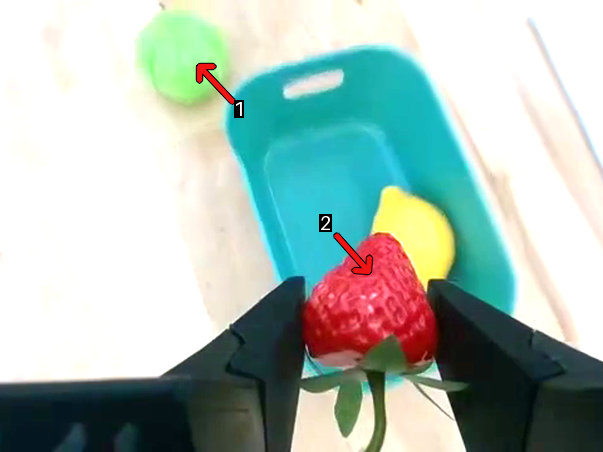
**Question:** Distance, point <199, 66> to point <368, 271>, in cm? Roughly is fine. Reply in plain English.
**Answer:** Looks like 18 cm.

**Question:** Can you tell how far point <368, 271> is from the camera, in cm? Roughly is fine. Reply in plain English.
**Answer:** It's 9 cm away.

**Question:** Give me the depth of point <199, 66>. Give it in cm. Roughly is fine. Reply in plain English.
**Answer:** The camera is 23 cm from point <199, 66>.

